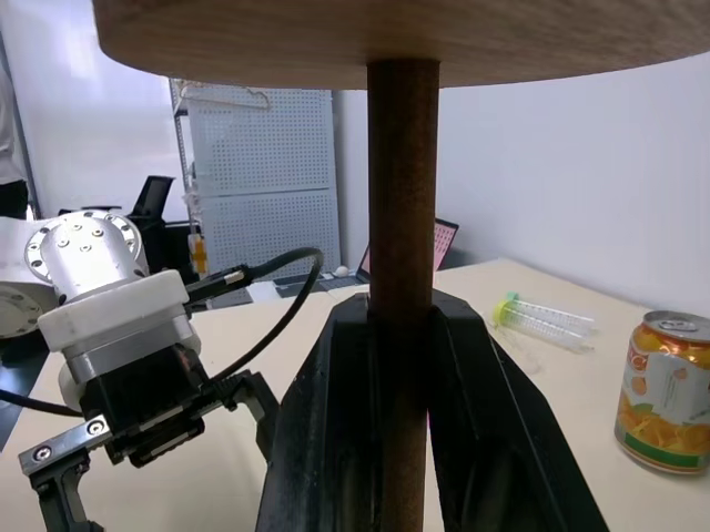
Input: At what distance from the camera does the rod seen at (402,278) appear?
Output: 3.1 inches
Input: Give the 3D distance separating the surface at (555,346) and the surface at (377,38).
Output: 20.9 inches
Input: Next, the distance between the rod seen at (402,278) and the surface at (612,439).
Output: 15.4 inches
